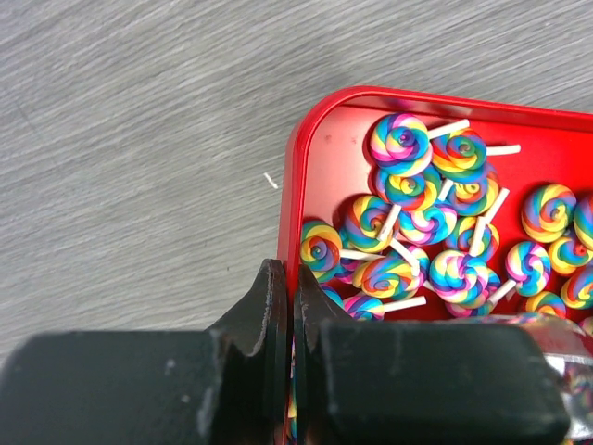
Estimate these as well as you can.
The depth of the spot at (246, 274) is 22 centimeters.
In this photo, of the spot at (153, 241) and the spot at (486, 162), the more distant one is the spot at (153, 241).
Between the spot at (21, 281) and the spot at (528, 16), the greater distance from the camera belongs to the spot at (21, 281).
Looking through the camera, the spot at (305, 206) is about 16 centimeters away.
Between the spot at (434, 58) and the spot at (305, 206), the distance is 10 centimeters.
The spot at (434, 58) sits 18 centimeters from the camera.
